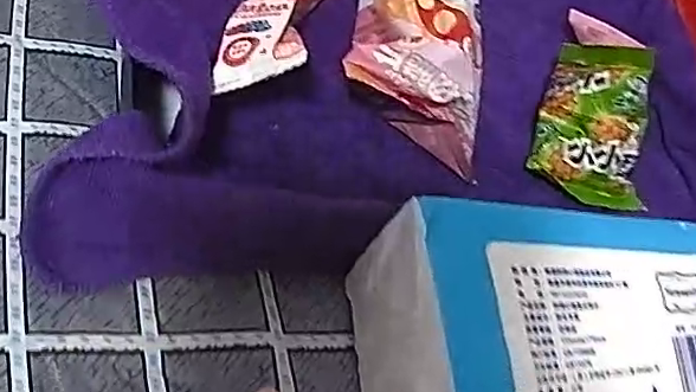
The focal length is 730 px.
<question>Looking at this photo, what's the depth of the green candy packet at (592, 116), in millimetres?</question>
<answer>around 309 mm</answer>
